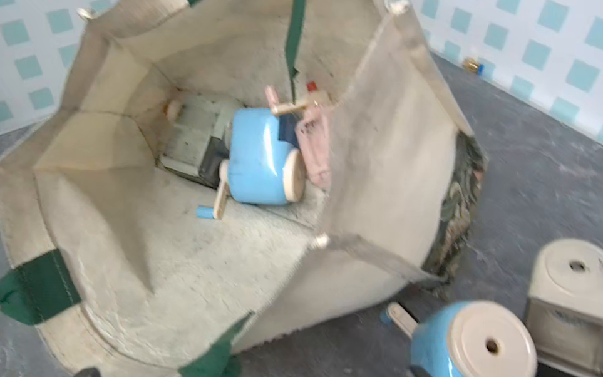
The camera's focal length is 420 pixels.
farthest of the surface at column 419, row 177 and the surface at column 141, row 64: the surface at column 141, row 64
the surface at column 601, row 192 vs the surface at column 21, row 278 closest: the surface at column 21, row 278
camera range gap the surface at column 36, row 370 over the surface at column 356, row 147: 9.1 cm
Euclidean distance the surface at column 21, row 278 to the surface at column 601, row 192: 53.6 cm
